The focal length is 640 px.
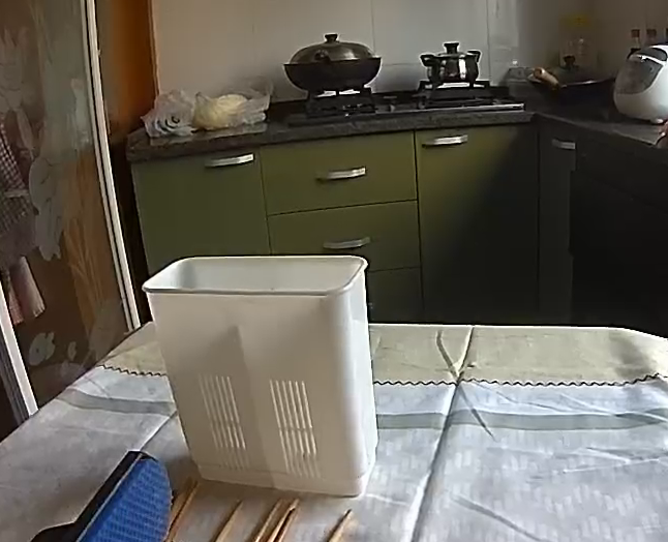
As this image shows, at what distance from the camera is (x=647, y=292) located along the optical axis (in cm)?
132.4

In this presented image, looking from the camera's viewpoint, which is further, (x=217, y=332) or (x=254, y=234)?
(x=254, y=234)

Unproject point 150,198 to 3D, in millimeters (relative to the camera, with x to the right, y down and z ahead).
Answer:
(-565, -222, 1893)

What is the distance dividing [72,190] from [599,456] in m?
1.35

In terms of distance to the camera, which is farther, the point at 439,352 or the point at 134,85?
the point at 134,85

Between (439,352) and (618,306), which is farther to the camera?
(618,306)

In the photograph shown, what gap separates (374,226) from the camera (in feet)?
6.49

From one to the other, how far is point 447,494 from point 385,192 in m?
1.58

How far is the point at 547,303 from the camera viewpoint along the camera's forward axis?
79.11 inches

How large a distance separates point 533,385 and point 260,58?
2022 mm

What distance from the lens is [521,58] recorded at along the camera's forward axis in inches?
92.45

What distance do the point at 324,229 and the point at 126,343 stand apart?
1297mm

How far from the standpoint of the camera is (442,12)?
2282 millimetres

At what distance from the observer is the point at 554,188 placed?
5.960 ft

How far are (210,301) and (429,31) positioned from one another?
2.17m

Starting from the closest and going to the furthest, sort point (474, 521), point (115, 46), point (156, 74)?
1. point (474, 521)
2. point (115, 46)
3. point (156, 74)

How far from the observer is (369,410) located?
1.413 feet

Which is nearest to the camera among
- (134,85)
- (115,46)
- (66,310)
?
(66,310)

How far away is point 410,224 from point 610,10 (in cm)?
117.0

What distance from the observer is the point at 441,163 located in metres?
1.92

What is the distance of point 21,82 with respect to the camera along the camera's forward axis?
3.758ft

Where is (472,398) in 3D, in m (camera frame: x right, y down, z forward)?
(0.117, 0.110, 0.530)

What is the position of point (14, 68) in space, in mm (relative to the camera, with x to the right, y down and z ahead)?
(-645, -397, 1113)
